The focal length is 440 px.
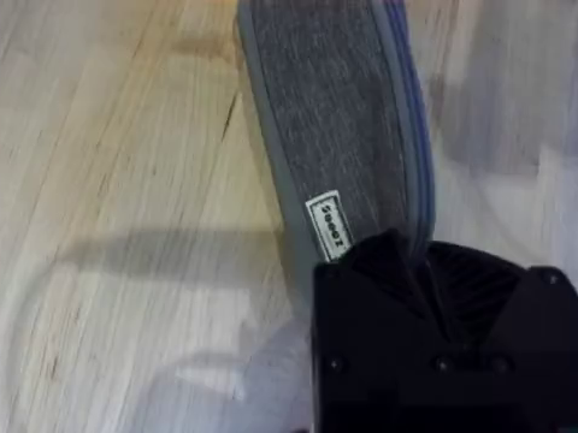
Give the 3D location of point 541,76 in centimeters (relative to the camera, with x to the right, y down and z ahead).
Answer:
(18.3, -10.1, 31.1)

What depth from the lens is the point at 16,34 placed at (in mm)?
275

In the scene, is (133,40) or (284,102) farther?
(133,40)

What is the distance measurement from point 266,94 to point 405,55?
0.07 m

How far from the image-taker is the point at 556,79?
1.024 feet

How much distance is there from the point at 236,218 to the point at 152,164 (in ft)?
0.20

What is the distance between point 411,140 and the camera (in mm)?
186

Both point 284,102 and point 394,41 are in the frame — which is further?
point 284,102

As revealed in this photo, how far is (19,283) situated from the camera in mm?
250

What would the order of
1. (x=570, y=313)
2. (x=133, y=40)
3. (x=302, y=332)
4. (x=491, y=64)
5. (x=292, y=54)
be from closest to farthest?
1. (x=570, y=313)
2. (x=292, y=54)
3. (x=302, y=332)
4. (x=133, y=40)
5. (x=491, y=64)

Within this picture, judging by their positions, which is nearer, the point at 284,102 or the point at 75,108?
the point at 284,102

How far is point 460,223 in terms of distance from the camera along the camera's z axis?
0.28 metres

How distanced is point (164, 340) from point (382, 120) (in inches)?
6.69

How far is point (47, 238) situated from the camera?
10.05 inches

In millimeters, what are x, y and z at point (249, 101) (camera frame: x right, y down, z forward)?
(-25, -74, 283)

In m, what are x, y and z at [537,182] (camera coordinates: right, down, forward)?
(0.171, -0.024, 0.296)

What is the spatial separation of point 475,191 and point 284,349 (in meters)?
0.16

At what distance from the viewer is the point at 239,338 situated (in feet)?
0.84

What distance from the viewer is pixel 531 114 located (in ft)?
1.00

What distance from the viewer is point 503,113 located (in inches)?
11.91

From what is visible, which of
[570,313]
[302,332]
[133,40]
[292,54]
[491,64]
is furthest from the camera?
[491,64]

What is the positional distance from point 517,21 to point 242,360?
30.6 centimetres

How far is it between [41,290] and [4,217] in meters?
0.05
